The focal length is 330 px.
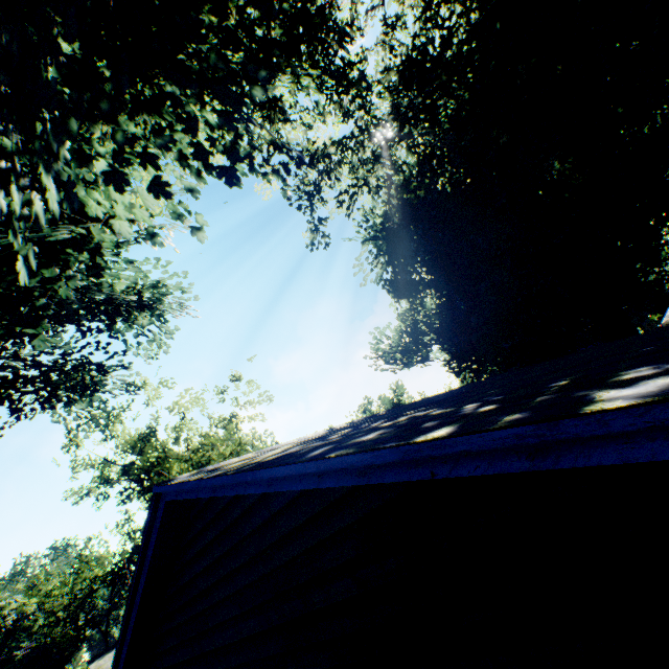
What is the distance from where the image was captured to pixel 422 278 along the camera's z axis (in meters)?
17.4

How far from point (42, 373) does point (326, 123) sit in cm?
2009

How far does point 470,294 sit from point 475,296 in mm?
313

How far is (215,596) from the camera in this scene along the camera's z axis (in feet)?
14.8

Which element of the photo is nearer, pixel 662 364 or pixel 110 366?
pixel 662 364

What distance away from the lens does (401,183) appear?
656 inches

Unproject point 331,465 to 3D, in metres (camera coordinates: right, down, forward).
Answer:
(-0.02, 0.83, 2.11)

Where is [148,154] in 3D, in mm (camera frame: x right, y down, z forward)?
(-2607, -2533, 4699)

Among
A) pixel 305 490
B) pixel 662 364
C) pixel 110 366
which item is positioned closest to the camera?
pixel 662 364

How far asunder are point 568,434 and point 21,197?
6324 mm

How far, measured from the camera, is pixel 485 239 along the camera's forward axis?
1836 centimetres

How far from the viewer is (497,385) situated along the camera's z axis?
17.3 feet

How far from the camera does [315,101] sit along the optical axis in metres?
9.80

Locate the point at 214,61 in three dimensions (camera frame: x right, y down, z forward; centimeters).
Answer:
(-176, -402, 492)

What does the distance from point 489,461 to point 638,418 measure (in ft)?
1.96

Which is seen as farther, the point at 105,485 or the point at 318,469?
the point at 105,485

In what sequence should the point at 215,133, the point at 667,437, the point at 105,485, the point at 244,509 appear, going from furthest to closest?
the point at 105,485 > the point at 215,133 > the point at 244,509 > the point at 667,437

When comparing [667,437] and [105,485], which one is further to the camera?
[105,485]

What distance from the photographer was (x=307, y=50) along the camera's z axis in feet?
29.7

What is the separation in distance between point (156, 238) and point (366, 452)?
6432mm

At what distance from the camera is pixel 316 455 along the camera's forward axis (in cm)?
241

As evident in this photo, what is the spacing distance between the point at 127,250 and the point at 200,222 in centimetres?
2210

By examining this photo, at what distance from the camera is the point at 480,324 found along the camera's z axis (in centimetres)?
1447
